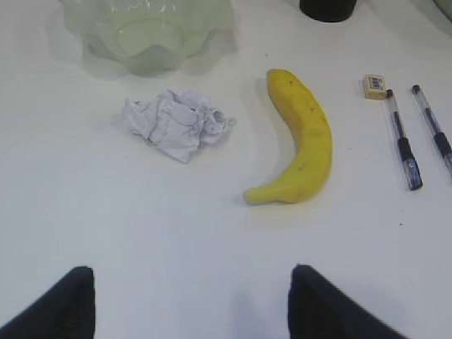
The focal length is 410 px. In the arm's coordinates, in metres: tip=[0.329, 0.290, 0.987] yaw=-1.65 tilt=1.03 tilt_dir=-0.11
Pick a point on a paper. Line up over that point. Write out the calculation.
Paper: pixel (179, 121)
Spot straight below the gripper: below the picture
Gap right in the picture ≈ 0.000 m
Gap up in the picture ≈ 0.268 m
Picture right, in the arm's axes = (cos(yaw), sin(yaw)) = (cos(-1.65), sin(-1.65)) = (-0.079, -0.997)
Picture up, in the arm's axes = (-sin(yaw), cos(yaw)) = (0.997, -0.079)
Move = gap right * picture right + gap up * picture up = 0.000 * (-0.079, -0.997) + 0.268 * (0.997, -0.079) = (0.267, -0.021) m
New position = tip + move = (0.329, 0.290) + (0.267, -0.021) = (0.596, 0.269) m
Length of the move = sqrt(0.267^2 + (-0.021)^2) = 0.268 m
Already lined up (within 0.02 m)? 0.268 >= 0.02, so no
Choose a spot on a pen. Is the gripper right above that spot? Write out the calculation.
Pen: pixel (410, 165)
Spot straight below the gripper: below the picture
Gap right in the picture ≈ 0.243 m
Gap up in the picture ≈ 0.237 m
Picture right, in the arm's axes = (cos(yaw), sin(yaw)) = (cos(-1.65), sin(-1.65)) = (-0.079, -0.997)
Picture up, in the arm's axes = (-sin(yaw), cos(yaw)) = (0.997, -0.079)
Move = gap right * picture right + gap up * picture up = 0.243 * (-0.079, -0.997) + 0.237 * (0.997, -0.079) = (0.217, -0.261) m
New position = tip + move = (0.329, 0.290) + (0.217, -0.261) = (0.546, 0.029) m
Length of the move = sqrt(0.217^2 + (-0.261)^2) = 0.339 m
Lined up (within 0.02 m)? 0.339 >= 0.02, so no
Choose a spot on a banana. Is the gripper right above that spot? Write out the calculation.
Banana: pixel (304, 177)
Spot straight below the gripper: below the picture
Gap right in the picture ≈ 0.118 m
Gap up in the picture ≈ 0.196 m
Picture right, in the arm's axes = (cos(yaw), sin(yaw)) = (cos(-1.65), sin(-1.65)) = (-0.079, -0.997)
Picture up, in the arm's axes = (-sin(yaw), cos(yaw)) = (0.997, -0.079)
Move = gap right * picture right + gap up * picture up = 0.118 * (-0.079, -0.997) + 0.196 * (0.997, -0.079) = (0.186, -0.133) m
New position = tip + move = (0.329, 0.290) + (0.186, -0.133) = (0.515, 0.157) m
Length of the move = sqrt(0.186^2 + (-0.133)^2) = 0.229 m
Lined up (within 0.02 m)? 0.229 >= 0.02, so no
